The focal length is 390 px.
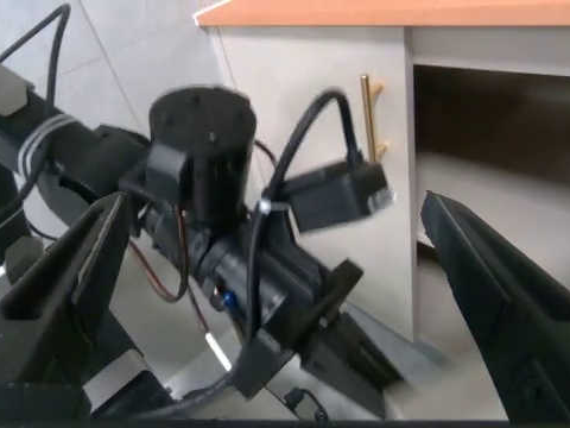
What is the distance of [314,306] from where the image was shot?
0.227 metres

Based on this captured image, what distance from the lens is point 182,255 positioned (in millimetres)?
249

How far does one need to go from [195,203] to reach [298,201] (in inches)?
2.33

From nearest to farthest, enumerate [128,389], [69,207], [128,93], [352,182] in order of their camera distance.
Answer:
1. [352,182]
2. [69,207]
3. [128,389]
4. [128,93]

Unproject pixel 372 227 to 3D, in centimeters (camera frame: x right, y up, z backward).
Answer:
(16.3, -2.6, -75.4)

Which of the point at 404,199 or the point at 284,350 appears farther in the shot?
the point at 404,199

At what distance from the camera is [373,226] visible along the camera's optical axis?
2.454ft

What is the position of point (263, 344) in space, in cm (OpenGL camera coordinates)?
(-1.2, -7.1, -21.3)

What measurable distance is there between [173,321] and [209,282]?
2.949 feet

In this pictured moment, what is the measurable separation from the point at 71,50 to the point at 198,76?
10.04 inches

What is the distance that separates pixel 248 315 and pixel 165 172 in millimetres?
93

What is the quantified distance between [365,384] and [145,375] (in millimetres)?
404

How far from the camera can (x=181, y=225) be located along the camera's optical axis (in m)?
0.241

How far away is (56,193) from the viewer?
0.267 meters

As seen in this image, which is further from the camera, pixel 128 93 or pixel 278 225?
pixel 128 93

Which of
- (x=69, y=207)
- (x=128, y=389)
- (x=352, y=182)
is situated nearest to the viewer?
(x=352, y=182)

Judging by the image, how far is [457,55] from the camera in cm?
51.2

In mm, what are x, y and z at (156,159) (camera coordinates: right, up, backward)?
(-68, 29, -202)

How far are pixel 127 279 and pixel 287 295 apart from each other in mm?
798

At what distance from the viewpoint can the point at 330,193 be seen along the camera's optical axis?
203 mm

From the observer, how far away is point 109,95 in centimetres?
72.3

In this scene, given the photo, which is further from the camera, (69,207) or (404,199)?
(404,199)

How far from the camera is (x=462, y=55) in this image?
19.95 inches
